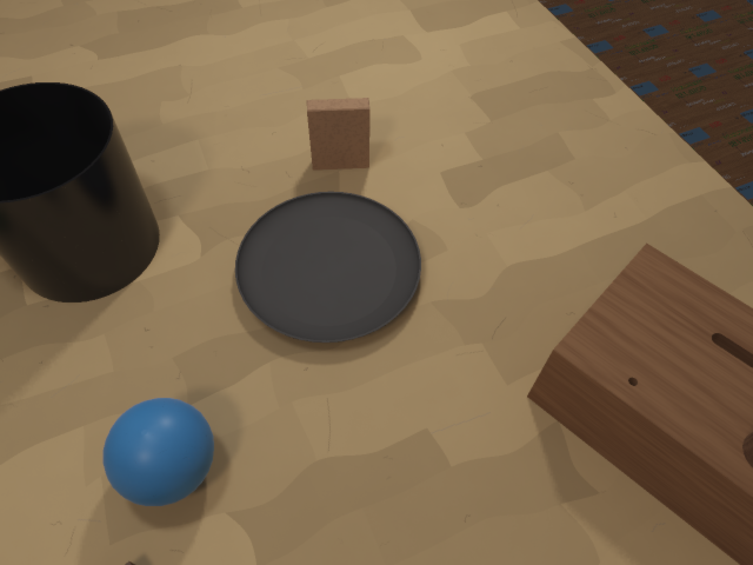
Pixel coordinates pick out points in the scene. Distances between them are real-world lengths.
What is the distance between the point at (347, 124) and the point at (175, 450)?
261 mm
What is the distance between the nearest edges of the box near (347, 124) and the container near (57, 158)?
126 mm
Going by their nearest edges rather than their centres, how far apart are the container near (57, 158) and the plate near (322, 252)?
62 mm
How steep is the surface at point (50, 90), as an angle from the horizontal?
88°
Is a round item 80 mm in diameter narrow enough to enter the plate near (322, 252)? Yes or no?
yes
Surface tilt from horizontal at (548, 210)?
0°
